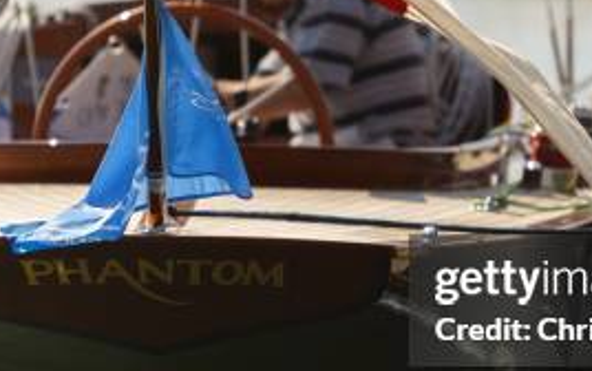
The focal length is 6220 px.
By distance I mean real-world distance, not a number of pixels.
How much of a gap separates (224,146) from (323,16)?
3.17 metres

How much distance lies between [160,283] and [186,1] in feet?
11.3

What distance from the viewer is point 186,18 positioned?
19373mm

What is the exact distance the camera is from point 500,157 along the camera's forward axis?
18094 millimetres

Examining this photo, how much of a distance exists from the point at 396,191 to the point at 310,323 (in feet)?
6.34

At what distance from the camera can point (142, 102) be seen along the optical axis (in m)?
15.0

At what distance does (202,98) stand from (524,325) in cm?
159

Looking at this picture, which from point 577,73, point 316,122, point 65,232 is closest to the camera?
point 65,232

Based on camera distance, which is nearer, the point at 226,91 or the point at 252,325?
the point at 252,325

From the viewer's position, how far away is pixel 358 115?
61.4 feet

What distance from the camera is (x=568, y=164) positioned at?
17.7 meters

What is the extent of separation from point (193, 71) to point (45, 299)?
0.69 m

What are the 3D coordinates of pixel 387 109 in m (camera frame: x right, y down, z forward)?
(0.28, -0.23, 18.69)

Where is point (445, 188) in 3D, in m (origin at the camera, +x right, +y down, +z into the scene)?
(0.42, 0.01, 17.42)

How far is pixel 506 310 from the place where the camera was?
16.0 m

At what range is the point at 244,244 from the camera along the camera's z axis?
49.4 ft

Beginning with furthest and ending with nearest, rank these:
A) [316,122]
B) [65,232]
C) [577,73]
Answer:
1. [577,73]
2. [316,122]
3. [65,232]

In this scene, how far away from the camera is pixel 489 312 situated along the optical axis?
1592 cm

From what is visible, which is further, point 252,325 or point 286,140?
point 286,140

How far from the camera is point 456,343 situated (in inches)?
624

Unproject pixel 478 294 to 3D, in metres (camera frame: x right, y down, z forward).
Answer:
(0.46, 0.28, 15.79)

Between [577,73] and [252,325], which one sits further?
[577,73]

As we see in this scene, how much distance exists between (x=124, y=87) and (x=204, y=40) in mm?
1709
